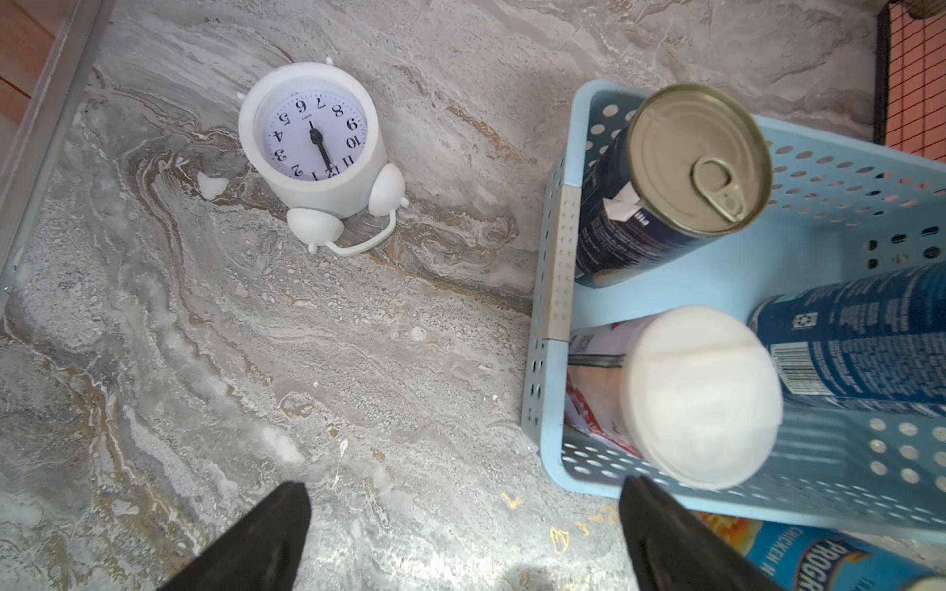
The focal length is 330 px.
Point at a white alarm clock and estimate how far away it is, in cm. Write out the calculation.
Position in the image: (310, 132)
Opposite edges: (273, 188), (378, 125)
Size in the image = sqrt((378 - 273)^2 + (188 - 125)^2) = 122 px
Real size ≈ 7.6 cm
Depth = focal length * real size / size in the image = 330 * 7.6 / 122 = 20.6 cm
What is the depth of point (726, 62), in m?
0.305
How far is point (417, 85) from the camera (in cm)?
26.8
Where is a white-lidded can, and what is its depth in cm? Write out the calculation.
Position in the image: (671, 384)
Opposite edges: (639, 456), (713, 308)
Size in the image = sqrt((713 - 639)^2 + (456 - 308)^2) = 165 px
Real size ≈ 6.3 cm
Depth = focal length * real size / size in the image = 330 * 6.3 / 165 = 12.6 cm
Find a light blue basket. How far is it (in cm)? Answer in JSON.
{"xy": [855, 191], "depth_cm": 23.4}
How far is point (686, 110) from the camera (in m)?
0.161
